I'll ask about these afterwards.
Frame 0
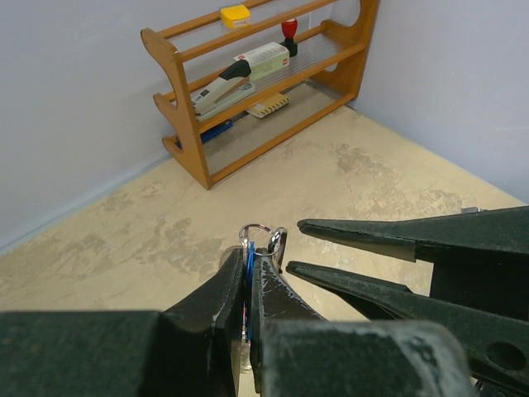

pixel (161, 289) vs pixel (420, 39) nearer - Pixel (161, 289).
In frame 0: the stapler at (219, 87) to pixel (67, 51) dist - 0.26 metres.
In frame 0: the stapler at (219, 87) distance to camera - 0.59 metres.
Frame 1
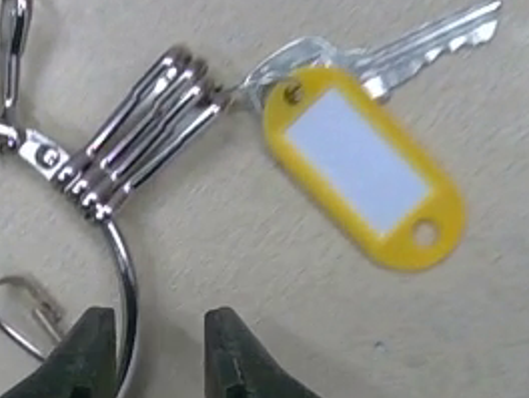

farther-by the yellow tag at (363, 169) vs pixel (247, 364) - 0.06 metres.
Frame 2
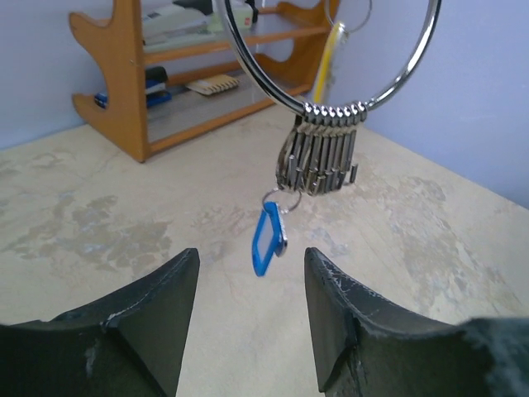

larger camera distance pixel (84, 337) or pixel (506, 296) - Pixel (506, 296).
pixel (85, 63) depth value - 0.53 metres.
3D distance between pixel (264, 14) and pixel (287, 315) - 0.64 metres.
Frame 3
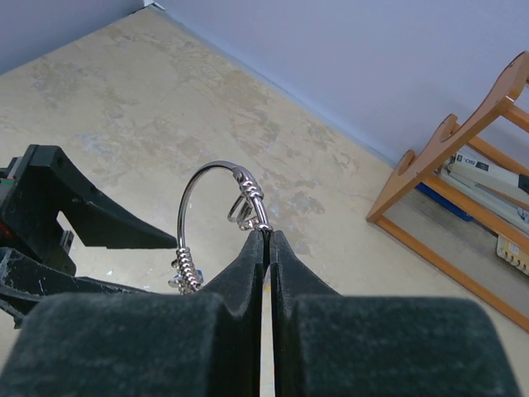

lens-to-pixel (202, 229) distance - 0.51 metres.
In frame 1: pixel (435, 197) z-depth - 0.17 metres.
